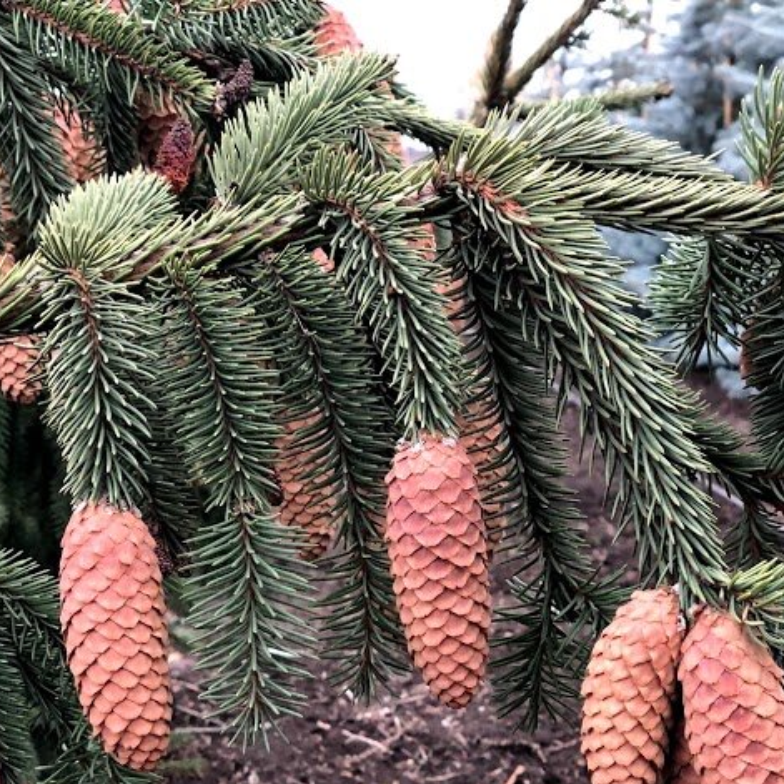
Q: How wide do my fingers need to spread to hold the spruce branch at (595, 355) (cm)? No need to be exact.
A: My estimate is 3 cm.
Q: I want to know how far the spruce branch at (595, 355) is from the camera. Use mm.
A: I'd say 716 mm.
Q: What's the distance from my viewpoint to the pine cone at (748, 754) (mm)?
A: The camera is 644 mm from the pine cone at (748, 754).
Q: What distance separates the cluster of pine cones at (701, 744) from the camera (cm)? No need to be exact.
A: Looks like 65 cm.
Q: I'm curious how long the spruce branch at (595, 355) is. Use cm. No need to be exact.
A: Roughly 19 cm.
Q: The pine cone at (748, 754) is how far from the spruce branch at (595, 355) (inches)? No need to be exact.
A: The distance is about 7 in.
